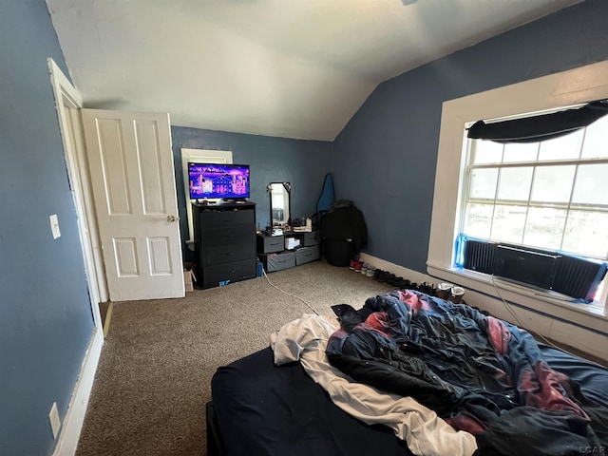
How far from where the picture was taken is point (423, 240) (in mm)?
3043

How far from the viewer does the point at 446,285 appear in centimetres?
273

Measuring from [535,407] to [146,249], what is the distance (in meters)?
3.16

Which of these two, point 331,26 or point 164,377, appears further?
point 331,26

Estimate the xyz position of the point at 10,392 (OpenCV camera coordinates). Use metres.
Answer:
(-1.00, 0.56, 0.87)

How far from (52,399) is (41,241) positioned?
73 centimetres

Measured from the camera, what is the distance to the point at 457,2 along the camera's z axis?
189cm

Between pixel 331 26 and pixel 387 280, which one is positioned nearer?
pixel 331 26

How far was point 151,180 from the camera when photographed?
8.70ft

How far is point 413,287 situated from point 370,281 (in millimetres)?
571

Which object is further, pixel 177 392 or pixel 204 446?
pixel 177 392

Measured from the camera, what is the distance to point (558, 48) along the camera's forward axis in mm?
1926

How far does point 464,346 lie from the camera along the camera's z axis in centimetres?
127

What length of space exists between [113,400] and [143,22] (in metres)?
2.74

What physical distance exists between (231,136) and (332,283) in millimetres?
2486

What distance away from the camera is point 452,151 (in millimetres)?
2625

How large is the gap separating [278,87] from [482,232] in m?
2.78

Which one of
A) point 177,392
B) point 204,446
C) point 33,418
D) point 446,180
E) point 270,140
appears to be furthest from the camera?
point 270,140

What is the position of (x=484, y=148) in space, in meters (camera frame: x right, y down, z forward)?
(1.79, -0.78, 2.50)

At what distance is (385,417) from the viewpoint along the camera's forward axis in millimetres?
905

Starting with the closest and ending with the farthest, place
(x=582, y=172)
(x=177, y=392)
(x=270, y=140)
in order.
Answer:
(x=177, y=392) → (x=582, y=172) → (x=270, y=140)

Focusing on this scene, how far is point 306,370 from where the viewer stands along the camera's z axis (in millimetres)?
1164

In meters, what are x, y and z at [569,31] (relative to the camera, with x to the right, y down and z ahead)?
(1.96, -1.45, 1.87)
